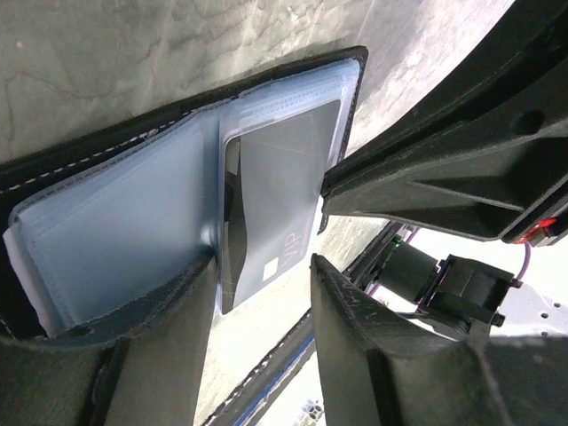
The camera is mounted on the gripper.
Prompt: How far from the camera would you say pixel (533, 32) is? A rough figure will do. Write numbers in words.
Response: Thirteen centimetres

Prompt: Straight-line distance, pixel (423, 48) to pixel (368, 209)? A rough figure will do. Write numbers in words.
Response: Fifteen centimetres

Prompt: Range to pixel (228, 141)? A rough figure will do. Write numbers in words.
Response: Twelve centimetres

Prompt: Find the depth of pixel (516, 24). A rough figure will do. Write numbers in words.
Response: Thirteen centimetres

Prompt: Which of pixel (220, 309) and pixel (423, 48) is at the front, depth-wise?
Response: Pixel (220, 309)

